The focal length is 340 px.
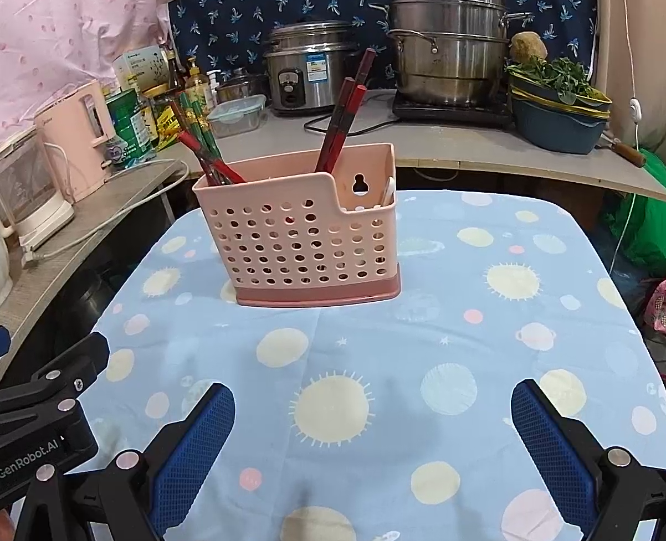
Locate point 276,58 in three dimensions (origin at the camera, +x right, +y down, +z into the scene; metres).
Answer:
(-0.160, -0.548, 0.761)

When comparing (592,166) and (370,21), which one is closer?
(592,166)

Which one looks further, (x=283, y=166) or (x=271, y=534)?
(x=283, y=166)

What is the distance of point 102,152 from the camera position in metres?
0.651

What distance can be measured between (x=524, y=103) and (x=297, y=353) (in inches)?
25.37

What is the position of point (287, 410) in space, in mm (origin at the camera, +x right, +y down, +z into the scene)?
(-41, 116, 271)

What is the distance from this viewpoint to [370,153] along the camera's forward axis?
1.038 feet

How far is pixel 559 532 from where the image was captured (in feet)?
0.474

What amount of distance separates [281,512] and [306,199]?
24.9 centimetres

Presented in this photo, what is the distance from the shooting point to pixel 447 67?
0.615m

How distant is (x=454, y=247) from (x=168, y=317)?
1.189 feet

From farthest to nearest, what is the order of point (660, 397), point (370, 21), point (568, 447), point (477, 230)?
point (370, 21), point (477, 230), point (660, 397), point (568, 447)

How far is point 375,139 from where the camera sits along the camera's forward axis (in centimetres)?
65.5

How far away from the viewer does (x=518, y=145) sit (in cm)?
59.9

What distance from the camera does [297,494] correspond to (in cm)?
21.3

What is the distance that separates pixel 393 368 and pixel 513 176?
503 millimetres

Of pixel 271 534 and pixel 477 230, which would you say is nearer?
pixel 271 534

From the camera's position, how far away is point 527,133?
609mm

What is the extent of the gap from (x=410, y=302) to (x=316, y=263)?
10.4cm

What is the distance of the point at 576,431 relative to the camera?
0.066 meters

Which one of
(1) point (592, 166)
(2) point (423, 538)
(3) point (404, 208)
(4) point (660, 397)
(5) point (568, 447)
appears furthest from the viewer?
(1) point (592, 166)

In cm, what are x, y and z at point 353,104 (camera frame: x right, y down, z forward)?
(1.2, -12.0, 22.8)

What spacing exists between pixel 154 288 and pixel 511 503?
0.475 meters
